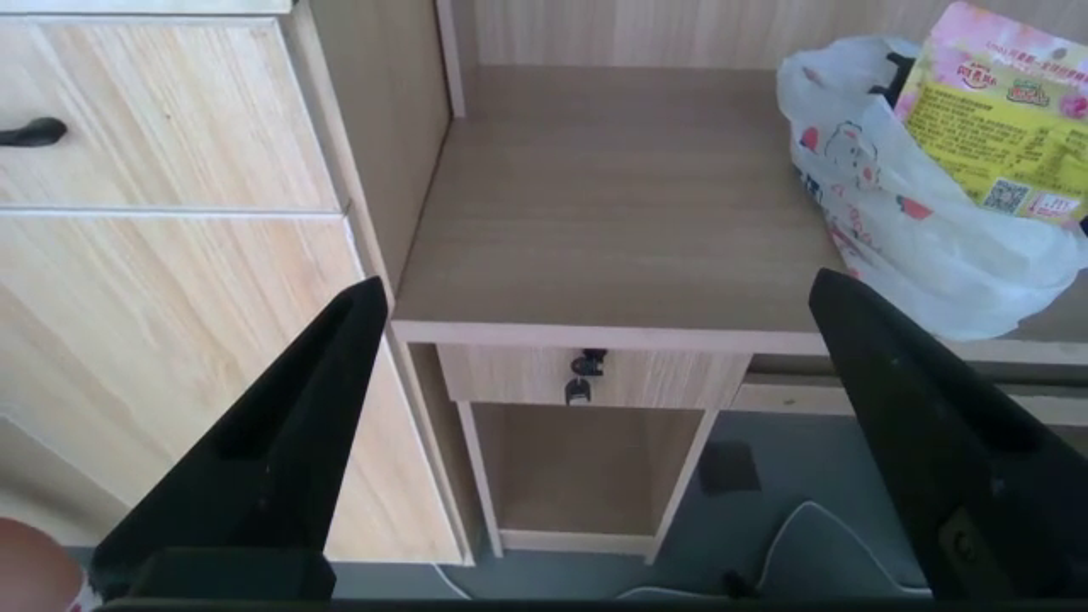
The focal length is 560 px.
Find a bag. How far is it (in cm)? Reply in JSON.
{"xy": [973, 266], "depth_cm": 40.4}
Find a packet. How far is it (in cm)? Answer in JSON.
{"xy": [991, 109], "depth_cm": 42.2}
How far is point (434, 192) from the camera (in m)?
0.57
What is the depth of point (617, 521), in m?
0.93
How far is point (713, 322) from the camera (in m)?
0.46
